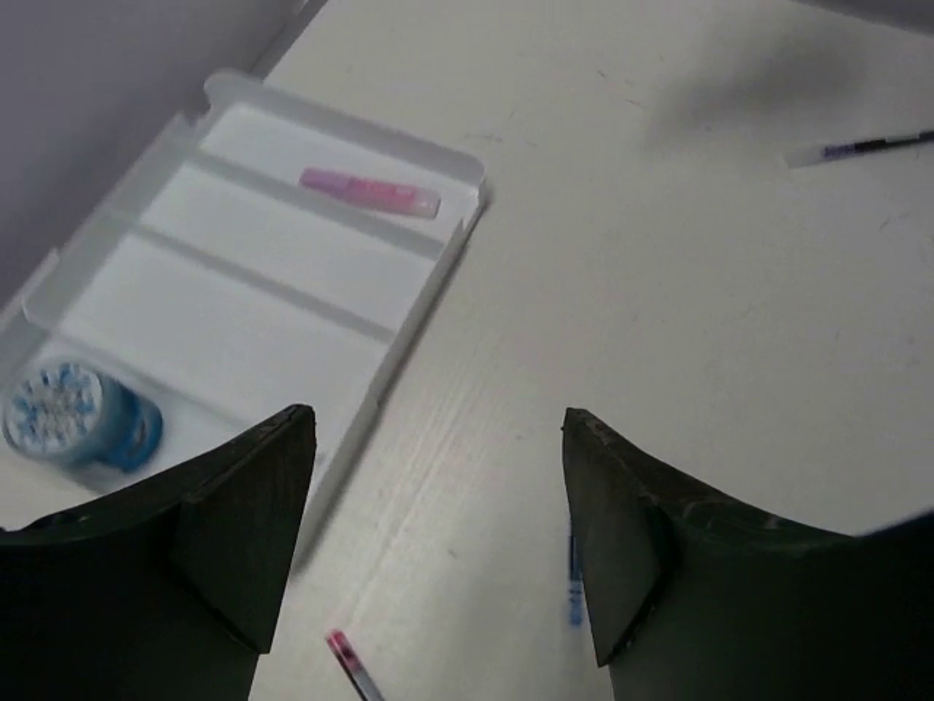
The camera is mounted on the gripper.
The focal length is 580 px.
Question: Is the lilac marker @ (394, 197) right of the gripper or left of it?
Answer: Left.

Question: How much reach is still needed along the approach axis to get level with the lilac marker @ (394, 197) (centimeters)?
Answer: Around 32.0 cm.

